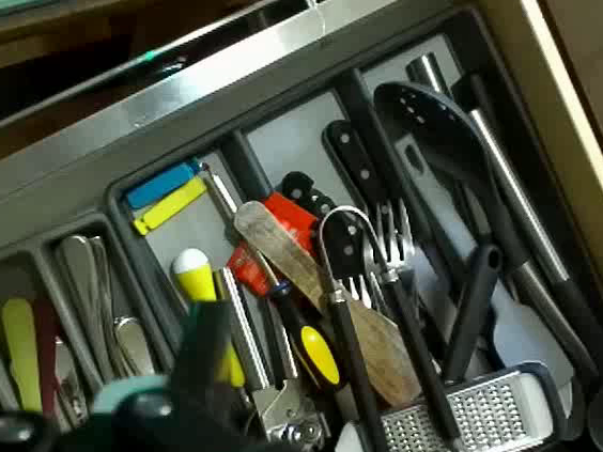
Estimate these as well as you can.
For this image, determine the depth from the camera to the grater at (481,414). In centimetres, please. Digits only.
62.6
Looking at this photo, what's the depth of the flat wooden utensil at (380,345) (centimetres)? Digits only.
61.2
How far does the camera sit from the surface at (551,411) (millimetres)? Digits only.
634
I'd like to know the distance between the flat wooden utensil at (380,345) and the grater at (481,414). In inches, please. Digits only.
4.0
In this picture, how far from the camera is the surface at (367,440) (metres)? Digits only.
0.612
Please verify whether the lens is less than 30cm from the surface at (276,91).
No.
